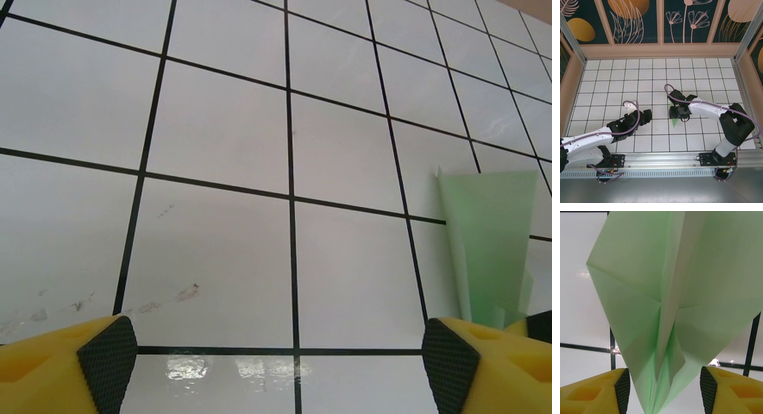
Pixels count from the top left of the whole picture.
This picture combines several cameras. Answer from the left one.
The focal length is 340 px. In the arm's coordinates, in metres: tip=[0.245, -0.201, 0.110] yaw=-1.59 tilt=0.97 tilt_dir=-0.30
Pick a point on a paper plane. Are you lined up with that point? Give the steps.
Paper plane: at (487, 237)
Going straight down, the gripper lands at: (204, 353)
Gap right in the image: about 0.236 m
Gap up in the image: about 0.100 m
Image right, in the arm's axes = (cos(yaw), sin(yaw)) = (cos(-1.59), sin(-1.59)) = (-0.019, -1.000)
Image up, in the arm's axes = (-sin(yaw), cos(yaw)) = (1.000, -0.019)
Move = gap right * image right + gap up * image up = 0.236 * (-0.019, -1.000) + 0.100 * (1.000, -0.019) = (0.096, -0.238) m
Goal = tip + move = (0.245, -0.201) + (0.096, -0.238) = (0.341, -0.439) m
Distance to move = sqrt(0.096^2 + (-0.238)^2) = 0.257 m
Lined up (within 0.02 m)? 0.257 >= 0.02, so no
